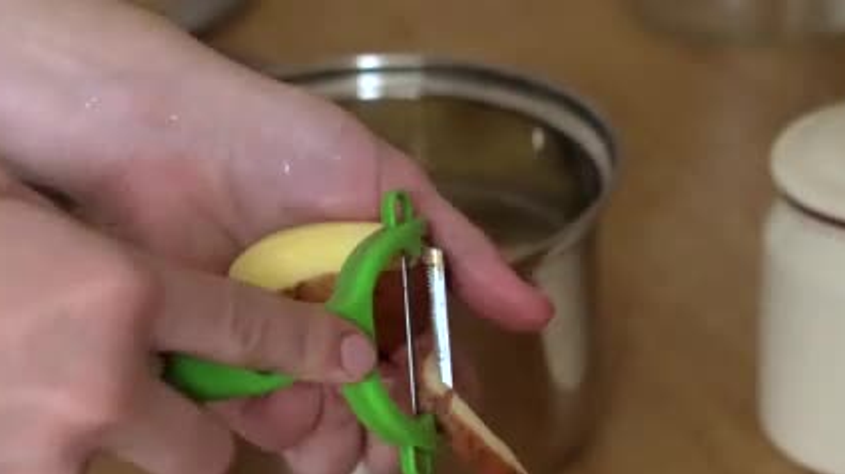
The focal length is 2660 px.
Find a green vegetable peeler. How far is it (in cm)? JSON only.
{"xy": [361, 315], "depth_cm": 79.7}
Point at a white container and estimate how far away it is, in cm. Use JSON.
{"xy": [836, 289], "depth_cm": 88.7}
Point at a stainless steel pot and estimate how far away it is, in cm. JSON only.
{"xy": [535, 226], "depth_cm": 99.2}
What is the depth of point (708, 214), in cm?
106.9
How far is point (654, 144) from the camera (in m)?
1.12
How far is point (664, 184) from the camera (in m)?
1.09
